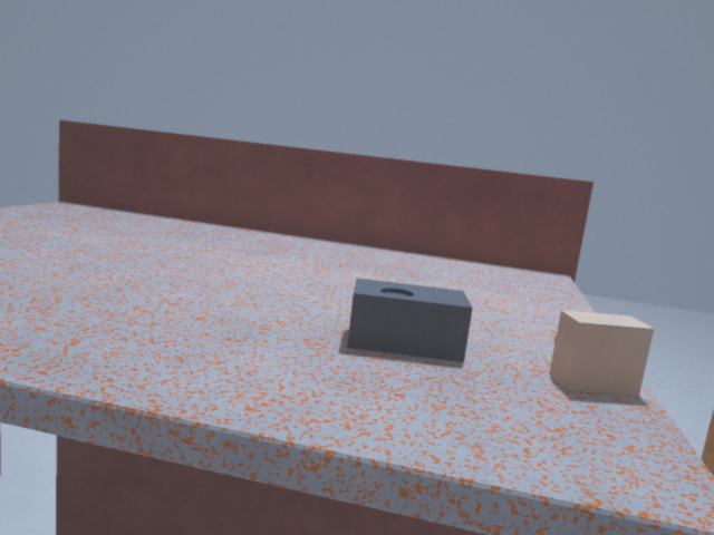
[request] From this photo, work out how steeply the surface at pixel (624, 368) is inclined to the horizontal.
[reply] 90 deg
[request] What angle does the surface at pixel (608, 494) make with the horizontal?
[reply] 0 deg
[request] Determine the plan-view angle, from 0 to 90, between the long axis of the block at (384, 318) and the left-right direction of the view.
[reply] 3 deg
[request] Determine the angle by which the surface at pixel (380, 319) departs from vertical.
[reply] 0 deg
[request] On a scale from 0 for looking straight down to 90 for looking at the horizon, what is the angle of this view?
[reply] 78 deg
